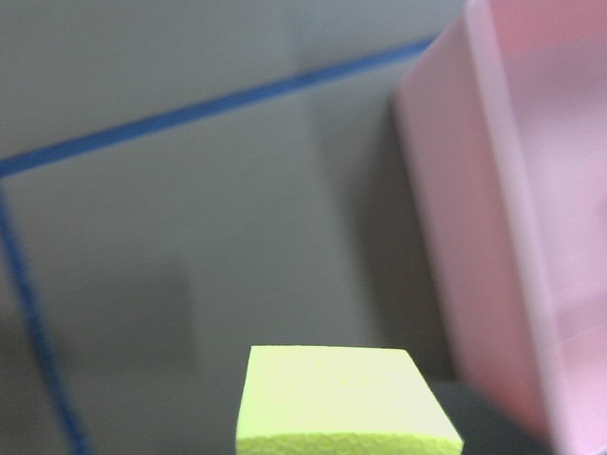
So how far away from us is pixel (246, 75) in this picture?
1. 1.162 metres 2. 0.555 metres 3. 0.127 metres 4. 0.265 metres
4
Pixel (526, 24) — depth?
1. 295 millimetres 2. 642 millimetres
1
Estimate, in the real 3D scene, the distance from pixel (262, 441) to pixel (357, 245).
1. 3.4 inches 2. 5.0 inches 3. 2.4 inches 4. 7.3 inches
4
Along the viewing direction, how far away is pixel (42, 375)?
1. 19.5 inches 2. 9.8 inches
2
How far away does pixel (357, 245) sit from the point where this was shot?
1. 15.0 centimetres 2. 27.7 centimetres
2
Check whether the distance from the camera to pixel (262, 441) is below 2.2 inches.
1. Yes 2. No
2
